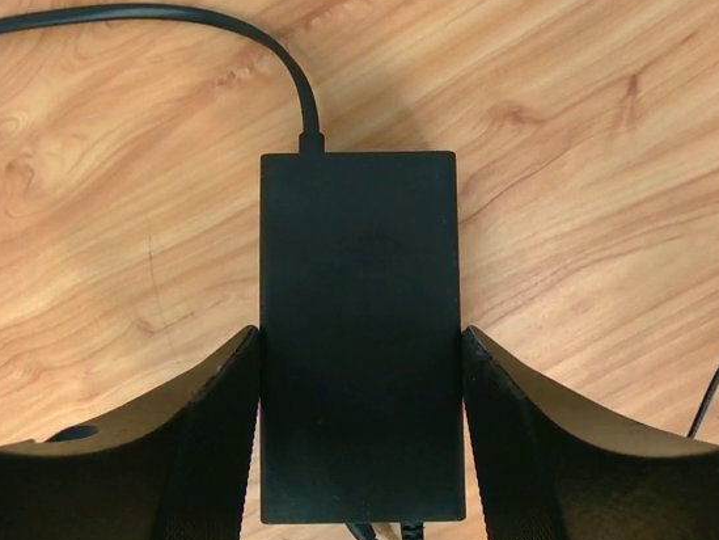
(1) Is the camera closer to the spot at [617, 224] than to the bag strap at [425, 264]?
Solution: No bag strap visible.
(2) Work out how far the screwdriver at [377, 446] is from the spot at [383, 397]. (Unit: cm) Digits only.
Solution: No screwdriver in this image.
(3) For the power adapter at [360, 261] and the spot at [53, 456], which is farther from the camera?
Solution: power adapter at [360, 261]
